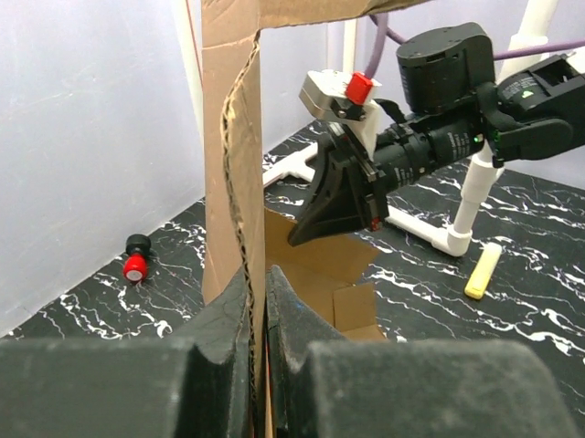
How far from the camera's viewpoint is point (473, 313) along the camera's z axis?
55.3cm

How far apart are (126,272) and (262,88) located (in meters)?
0.478

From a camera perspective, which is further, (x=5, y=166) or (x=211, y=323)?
(x=5, y=166)

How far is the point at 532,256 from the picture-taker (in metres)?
0.630

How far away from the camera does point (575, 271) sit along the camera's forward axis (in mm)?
606

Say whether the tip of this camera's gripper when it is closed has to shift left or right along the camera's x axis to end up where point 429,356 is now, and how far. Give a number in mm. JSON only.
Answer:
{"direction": "right", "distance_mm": 23}

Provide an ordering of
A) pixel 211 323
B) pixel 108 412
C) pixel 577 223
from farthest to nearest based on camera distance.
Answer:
pixel 577 223 → pixel 211 323 → pixel 108 412

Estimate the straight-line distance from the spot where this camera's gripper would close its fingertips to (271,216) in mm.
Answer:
256

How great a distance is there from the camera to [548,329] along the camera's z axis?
53.0 centimetres

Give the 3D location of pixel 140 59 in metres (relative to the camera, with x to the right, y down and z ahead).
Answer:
(-0.234, -0.245, 0.591)

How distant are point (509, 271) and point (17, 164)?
71.3 centimetres

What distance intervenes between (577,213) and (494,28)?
14.05 inches

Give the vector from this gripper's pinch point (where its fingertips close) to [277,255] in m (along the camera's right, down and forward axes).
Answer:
(-0.005, 0.020, 0.285)

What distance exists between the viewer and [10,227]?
0.512 m

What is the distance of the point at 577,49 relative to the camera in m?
0.349

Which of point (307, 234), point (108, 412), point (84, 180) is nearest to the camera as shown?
point (108, 412)

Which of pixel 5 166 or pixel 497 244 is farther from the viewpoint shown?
pixel 497 244

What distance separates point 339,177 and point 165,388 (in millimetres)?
329

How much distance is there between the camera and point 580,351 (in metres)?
0.506

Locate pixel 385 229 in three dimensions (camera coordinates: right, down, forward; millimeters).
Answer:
(159, 18, 693)

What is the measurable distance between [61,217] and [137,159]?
0.151 meters

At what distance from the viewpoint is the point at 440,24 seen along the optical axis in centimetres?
78.5

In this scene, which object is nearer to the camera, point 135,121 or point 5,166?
point 5,166

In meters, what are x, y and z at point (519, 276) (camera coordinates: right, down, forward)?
(0.336, 0.085, 0.603)

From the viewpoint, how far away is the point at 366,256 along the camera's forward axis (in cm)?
46.1

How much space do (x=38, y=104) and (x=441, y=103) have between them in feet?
1.590

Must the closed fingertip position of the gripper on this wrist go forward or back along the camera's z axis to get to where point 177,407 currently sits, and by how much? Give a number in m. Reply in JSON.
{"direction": "back", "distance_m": 0.118}
